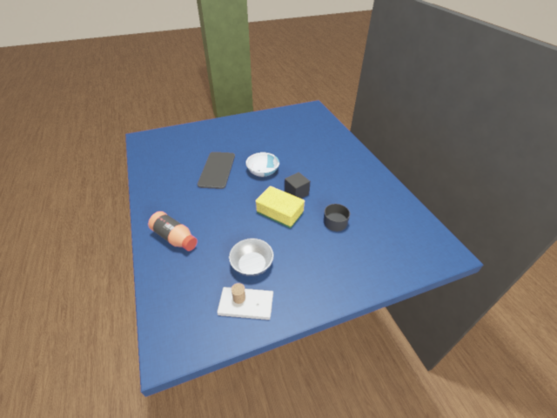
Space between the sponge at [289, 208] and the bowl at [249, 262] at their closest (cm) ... 8.3 cm
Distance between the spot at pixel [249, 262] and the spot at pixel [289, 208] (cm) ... 15.2 cm
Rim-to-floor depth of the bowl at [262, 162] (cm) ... 2.1 cm
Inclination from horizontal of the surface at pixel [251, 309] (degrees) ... 1°
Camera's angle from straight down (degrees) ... 45°
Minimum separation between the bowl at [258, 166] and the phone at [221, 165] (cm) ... 4.7 cm
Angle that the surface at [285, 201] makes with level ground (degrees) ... 0°
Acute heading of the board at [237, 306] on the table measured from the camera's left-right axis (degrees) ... 5°
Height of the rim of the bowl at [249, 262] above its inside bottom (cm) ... 2.6 cm
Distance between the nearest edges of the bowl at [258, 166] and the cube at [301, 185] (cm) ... 6.2 cm
